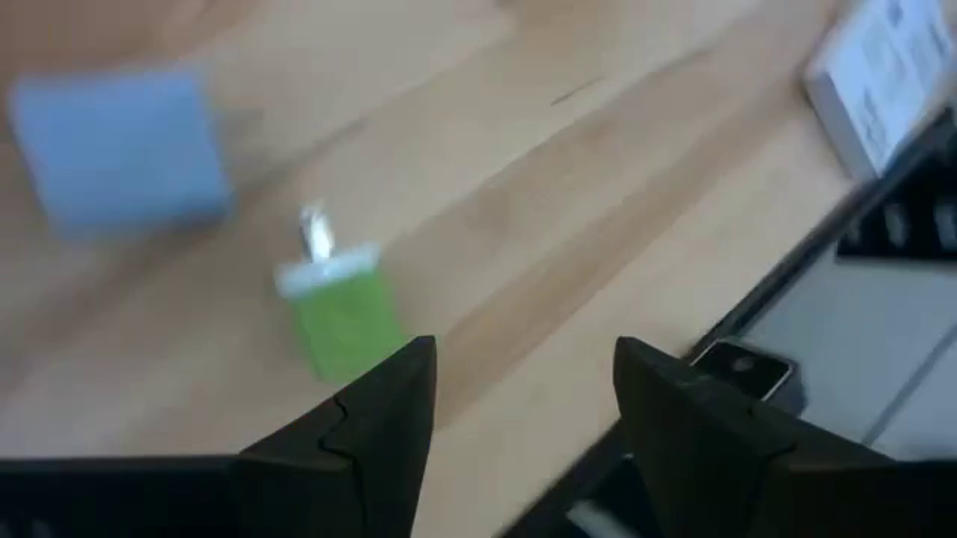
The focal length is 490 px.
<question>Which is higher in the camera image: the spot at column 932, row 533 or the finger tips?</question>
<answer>In the camera image, the finger tips appear higher than the spot at column 932, row 533.</answer>
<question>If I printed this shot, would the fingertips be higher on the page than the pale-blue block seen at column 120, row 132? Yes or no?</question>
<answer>No.</answer>
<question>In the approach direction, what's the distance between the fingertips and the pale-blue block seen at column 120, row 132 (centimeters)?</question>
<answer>Looks like 4.2 cm.</answer>
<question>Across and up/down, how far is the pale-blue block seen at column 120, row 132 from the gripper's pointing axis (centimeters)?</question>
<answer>Shift 11.1 cm to the left and 4.7 cm up.</answer>
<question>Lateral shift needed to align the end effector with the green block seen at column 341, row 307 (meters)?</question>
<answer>Looks like 0.056 m to the left.</answer>
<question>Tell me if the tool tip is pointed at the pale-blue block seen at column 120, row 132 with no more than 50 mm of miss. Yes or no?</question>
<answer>No.</answer>
